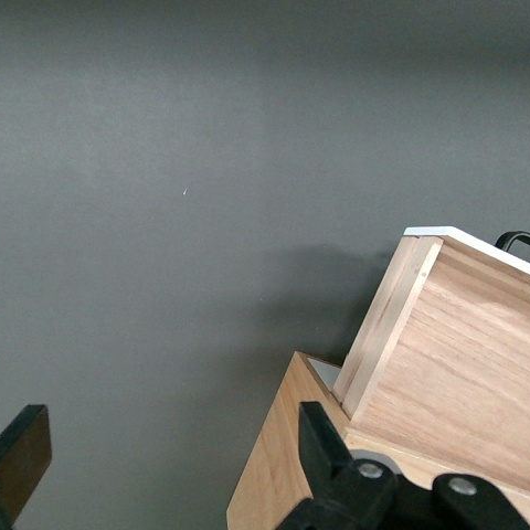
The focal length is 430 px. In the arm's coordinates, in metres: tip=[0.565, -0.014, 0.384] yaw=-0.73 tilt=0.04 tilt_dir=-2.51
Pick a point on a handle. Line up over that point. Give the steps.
Handle: at (505, 242)
Going straight down, the gripper lands at: (198, 280)
Error right in the image ≈ 0.302 m
Error up in the image ≈ 0.053 m
Image right, in the arm's axes = (cos(yaw), sin(yaw)) = (cos(-0.73), sin(-0.73)) = (0.745, -0.667)
Image up, in the arm's axes = (-sin(yaw), cos(yaw)) = (0.667, 0.745)
Move = error right * image right + error up * image up = 0.302 * (0.745, -0.667) + 0.053 * (0.667, 0.745) = (0.260, -0.162) m
Goal = tip + move = (0.565, -0.014) + (0.260, -0.162) = (0.825, -0.176) m
Distance to move = sqrt(0.260^2 + (-0.162)^2) = 0.306 m
Lined up to begin with (within 0.02 m)? 0.306 >= 0.02, so no
